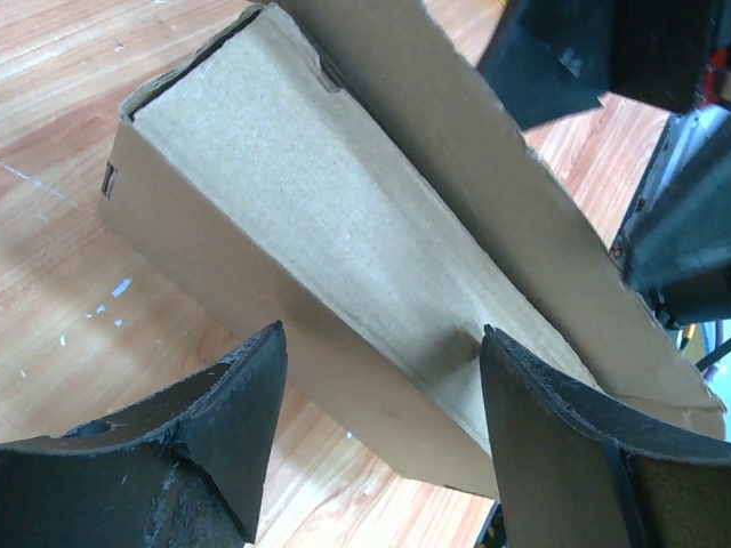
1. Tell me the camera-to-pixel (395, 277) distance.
The depth is 0.138 m.
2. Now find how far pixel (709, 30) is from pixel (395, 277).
roughly 0.126 m
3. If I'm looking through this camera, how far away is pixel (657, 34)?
The depth is 0.165 m.
